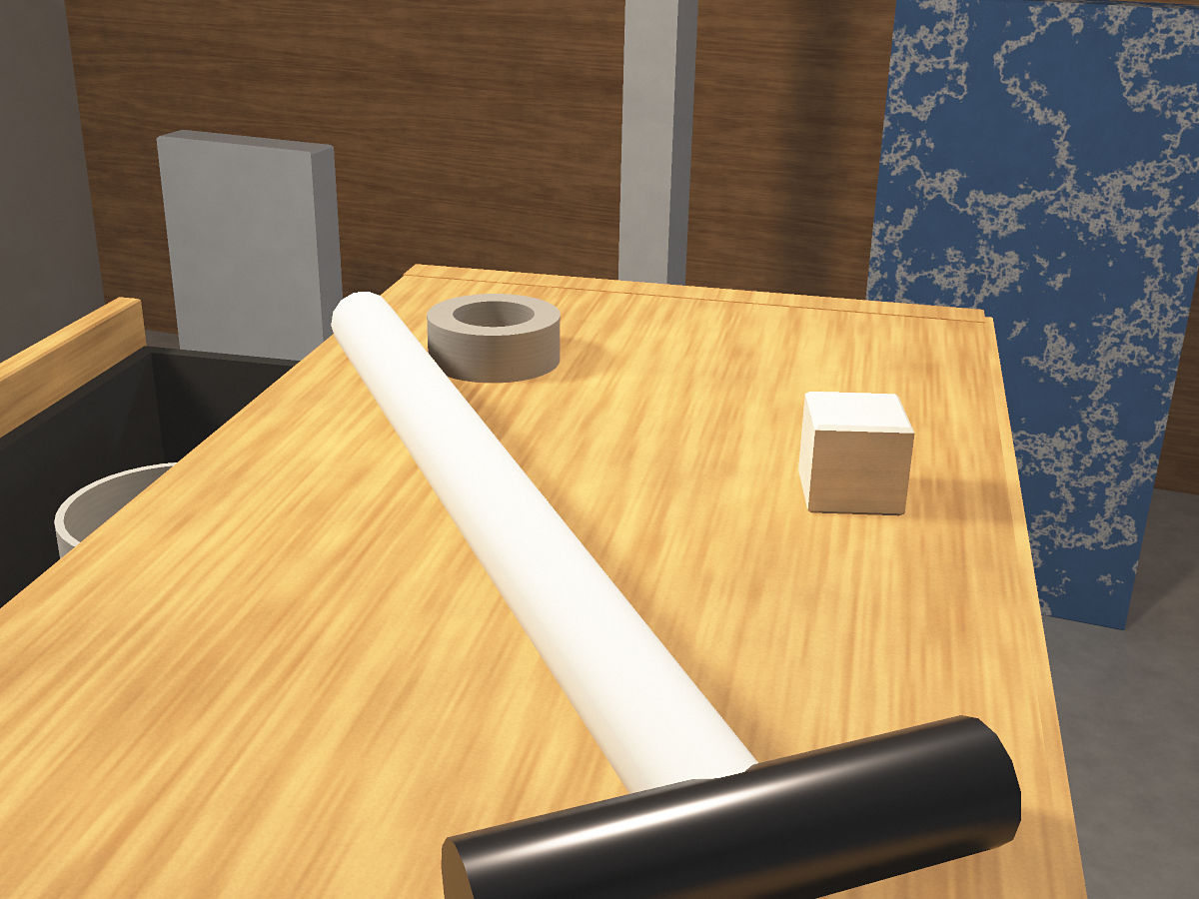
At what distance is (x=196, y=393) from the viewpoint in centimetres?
66.9

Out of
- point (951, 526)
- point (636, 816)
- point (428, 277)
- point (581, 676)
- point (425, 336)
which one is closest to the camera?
point (636, 816)

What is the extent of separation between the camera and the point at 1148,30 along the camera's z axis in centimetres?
237.8

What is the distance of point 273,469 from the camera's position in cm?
44.1

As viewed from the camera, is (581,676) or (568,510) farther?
(568,510)

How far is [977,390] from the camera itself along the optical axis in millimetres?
519

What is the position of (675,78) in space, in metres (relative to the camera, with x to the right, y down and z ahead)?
(0.130, -0.631, 2.314)

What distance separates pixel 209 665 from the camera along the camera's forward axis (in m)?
0.336

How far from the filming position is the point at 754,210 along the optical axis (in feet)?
11.633

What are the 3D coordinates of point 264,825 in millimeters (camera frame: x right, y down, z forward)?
(-69, 78, 282)

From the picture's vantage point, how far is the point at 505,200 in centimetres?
378.8

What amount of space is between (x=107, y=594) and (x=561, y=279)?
319mm

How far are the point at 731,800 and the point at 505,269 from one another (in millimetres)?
3676

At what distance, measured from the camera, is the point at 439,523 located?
0.408 meters

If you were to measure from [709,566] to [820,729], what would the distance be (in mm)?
80

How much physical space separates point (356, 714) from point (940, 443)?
0.241 meters

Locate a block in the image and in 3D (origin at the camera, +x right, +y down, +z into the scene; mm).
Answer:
[855,453], at (77, 1, 410)

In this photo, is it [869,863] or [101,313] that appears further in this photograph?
[101,313]
